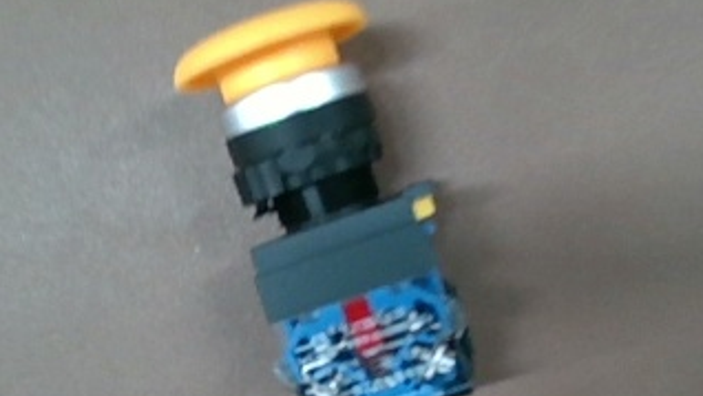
The yellow cap at column 275, row 45 has a width of 1.2 cm.
Judging from the image, the yellow cap at column 275, row 45 is about 3.7 cm long.
Measured from the camera, the yellow cap at column 275, row 45 is 15.6 cm away.
